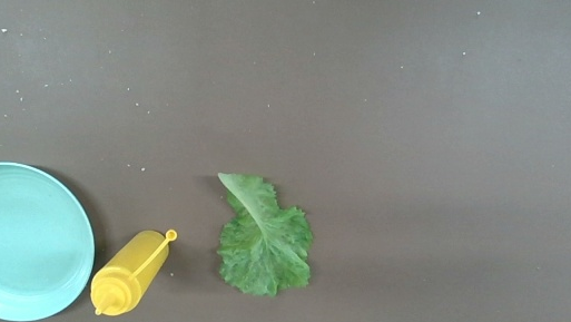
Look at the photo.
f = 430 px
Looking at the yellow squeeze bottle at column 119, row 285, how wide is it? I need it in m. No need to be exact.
0.04 metres or so.

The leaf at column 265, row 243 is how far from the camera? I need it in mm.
That's 520 millimetres.

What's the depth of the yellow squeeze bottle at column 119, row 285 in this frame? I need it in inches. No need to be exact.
Maybe 15 inches.

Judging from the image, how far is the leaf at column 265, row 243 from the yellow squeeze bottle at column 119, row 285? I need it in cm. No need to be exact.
Somewhere around 19 centimetres.

